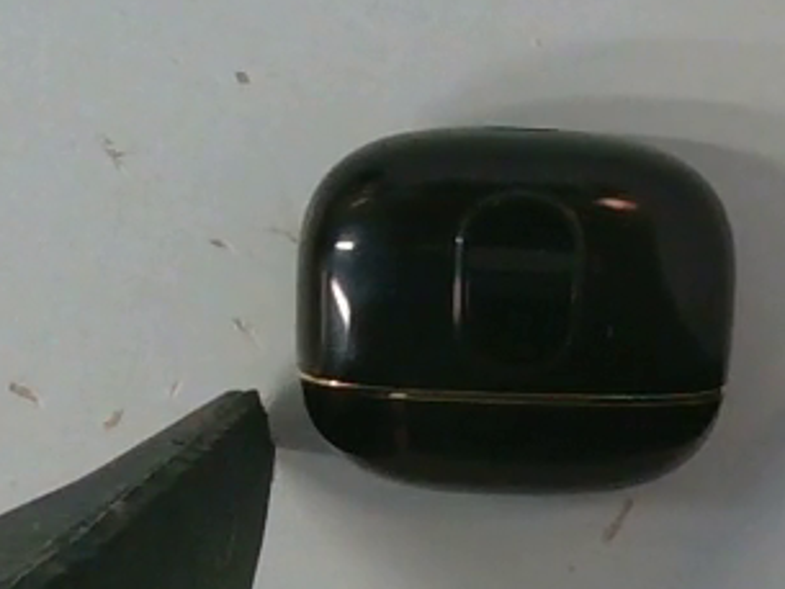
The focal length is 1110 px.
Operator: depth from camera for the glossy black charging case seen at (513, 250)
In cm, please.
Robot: 12.8 cm.
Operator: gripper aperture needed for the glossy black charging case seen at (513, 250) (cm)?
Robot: 5.2 cm.
